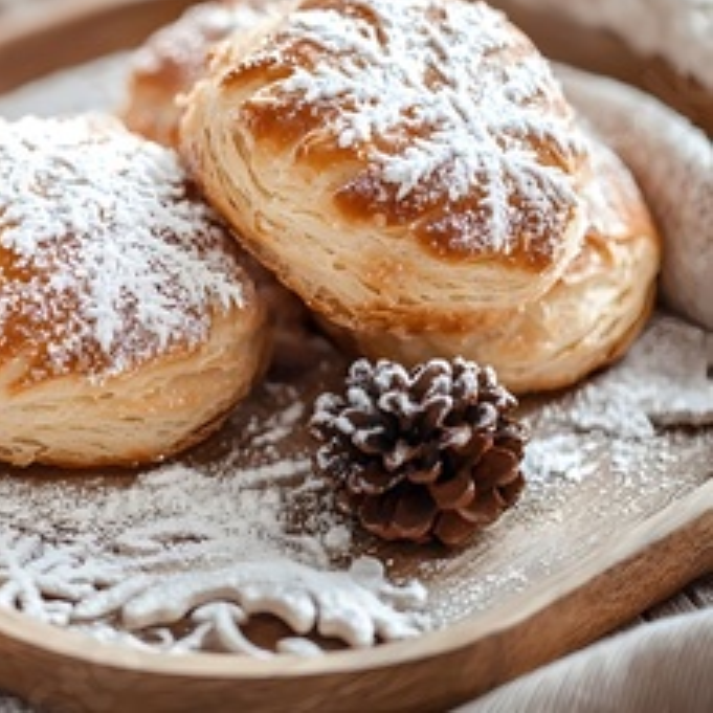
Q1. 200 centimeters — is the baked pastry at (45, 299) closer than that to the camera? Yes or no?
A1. yes

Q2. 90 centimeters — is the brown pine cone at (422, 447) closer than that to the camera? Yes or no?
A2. yes

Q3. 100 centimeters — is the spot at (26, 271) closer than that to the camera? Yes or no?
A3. yes

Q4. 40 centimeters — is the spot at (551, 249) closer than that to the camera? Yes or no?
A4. no

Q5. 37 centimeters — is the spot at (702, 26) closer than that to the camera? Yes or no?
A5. no

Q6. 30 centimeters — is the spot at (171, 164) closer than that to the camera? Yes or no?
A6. no

